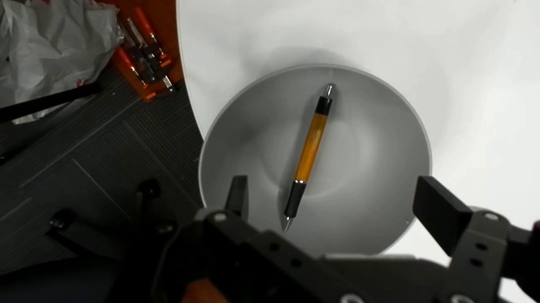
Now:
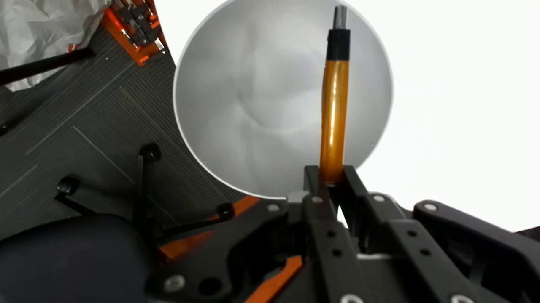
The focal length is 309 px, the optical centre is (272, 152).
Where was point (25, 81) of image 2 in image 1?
[31, 114]
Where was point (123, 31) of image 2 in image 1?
[132, 68]
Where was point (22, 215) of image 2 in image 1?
[9, 249]
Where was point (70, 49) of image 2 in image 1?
[78, 85]
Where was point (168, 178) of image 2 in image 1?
[167, 215]
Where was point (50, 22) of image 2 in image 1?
[62, 59]
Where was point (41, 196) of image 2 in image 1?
[32, 230]
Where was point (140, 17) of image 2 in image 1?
[150, 55]
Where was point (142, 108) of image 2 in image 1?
[145, 143]
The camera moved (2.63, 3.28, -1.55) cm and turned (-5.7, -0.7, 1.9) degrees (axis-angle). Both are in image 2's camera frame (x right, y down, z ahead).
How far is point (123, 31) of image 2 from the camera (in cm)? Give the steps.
Same point in image 1: (132, 68)
Lens distortion: small
With the camera's turn undone = (132, 68) rotated by (5.7, 0.7, -1.9) degrees = (129, 39)
Disparity in y = 39 - 31 = 8 px, too small to triangulate
Estimated depth: about 95.8 cm
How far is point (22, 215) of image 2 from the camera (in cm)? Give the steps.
Same point in image 1: (9, 249)
Lens distortion: small
With the camera's turn undone = (9, 249) rotated by (5.7, 0.7, -1.9) degrees = (25, 224)
Disparity in y = 224 - 215 = 9 px, too small to triangulate
Estimated depth: about 131.1 cm
